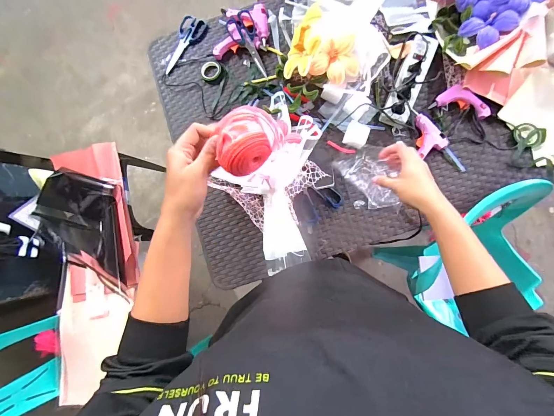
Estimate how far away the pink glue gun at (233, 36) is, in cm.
76.9
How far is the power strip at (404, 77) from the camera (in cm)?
71.2
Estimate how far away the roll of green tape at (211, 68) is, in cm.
77.5
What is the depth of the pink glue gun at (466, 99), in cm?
71.5
